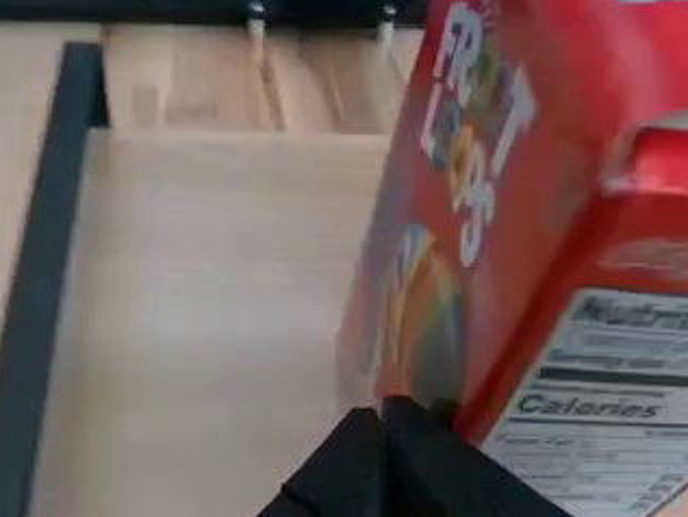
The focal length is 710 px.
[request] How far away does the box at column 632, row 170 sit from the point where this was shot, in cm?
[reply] 6.9
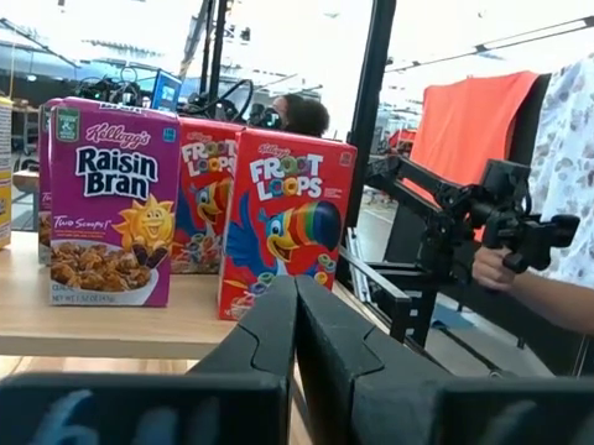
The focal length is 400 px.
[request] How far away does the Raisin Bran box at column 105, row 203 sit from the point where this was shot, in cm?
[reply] 23.9
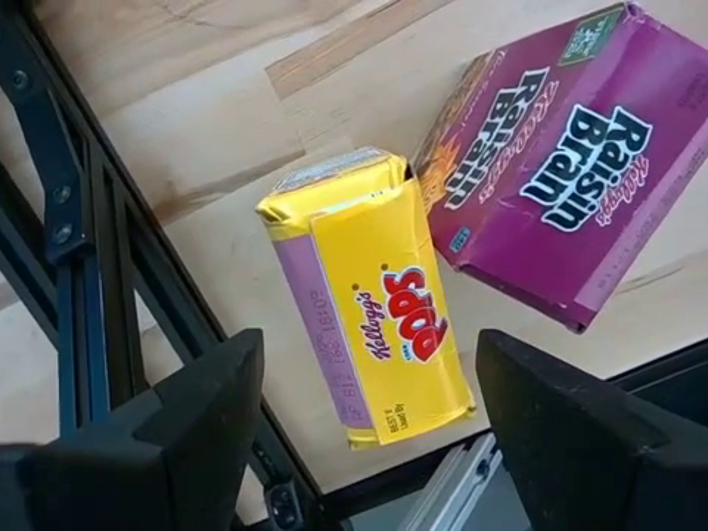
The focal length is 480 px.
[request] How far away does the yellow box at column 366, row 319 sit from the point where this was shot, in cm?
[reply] 13.0
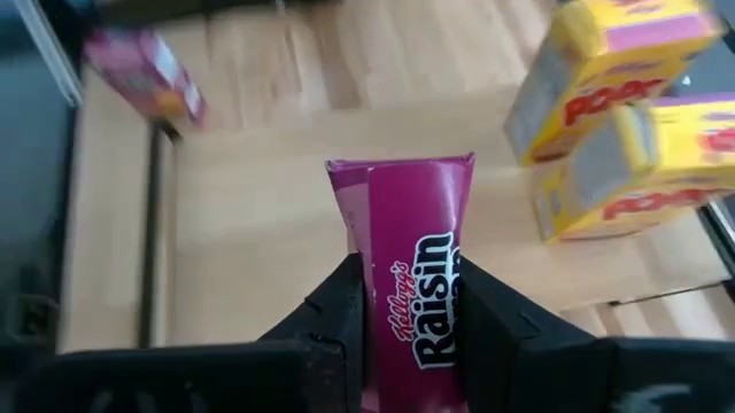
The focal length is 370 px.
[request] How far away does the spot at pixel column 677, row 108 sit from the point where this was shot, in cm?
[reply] 16.3
